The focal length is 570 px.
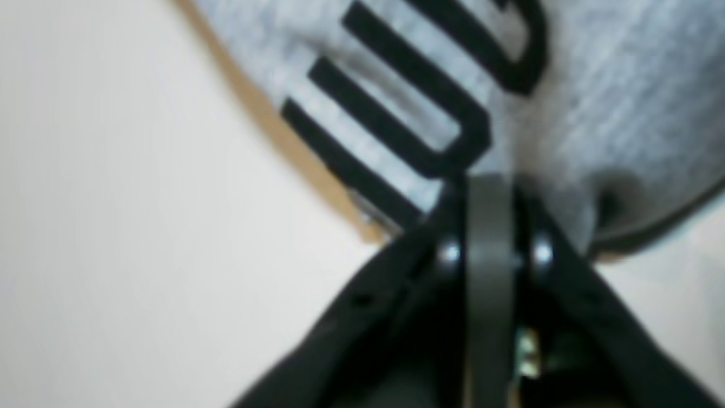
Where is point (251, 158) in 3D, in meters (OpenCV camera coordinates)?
(-0.028, -0.012, 0.165)

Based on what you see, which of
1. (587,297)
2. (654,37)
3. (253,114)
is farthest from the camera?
(253,114)

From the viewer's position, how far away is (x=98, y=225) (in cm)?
18.4

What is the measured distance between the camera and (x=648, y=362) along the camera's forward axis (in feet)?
0.22

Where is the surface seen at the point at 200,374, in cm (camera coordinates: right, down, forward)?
(-4.5, 4.9, 17.5)

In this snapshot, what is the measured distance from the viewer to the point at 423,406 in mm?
98

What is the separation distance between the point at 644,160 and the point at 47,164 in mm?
166

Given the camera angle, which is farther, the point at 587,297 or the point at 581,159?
the point at 581,159

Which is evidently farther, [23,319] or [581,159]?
[23,319]

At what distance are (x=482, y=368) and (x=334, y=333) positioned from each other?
0.103 feet

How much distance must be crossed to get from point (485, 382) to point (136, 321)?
120 mm

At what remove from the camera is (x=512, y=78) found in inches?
5.18

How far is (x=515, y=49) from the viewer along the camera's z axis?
0.13 meters

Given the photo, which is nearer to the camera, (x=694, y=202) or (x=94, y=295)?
(x=694, y=202)

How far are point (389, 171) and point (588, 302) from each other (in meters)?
0.08

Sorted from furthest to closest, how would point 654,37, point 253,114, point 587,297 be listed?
1. point 253,114
2. point 654,37
3. point 587,297

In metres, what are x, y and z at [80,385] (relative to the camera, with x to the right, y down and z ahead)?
(-0.083, 0.056, 0.192)

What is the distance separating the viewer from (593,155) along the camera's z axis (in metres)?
0.12

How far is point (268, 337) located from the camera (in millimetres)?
165

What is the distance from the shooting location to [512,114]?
133 millimetres

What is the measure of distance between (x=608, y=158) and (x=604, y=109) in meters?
0.01

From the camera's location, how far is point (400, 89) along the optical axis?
145 millimetres

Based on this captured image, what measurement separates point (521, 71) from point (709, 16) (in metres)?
0.04
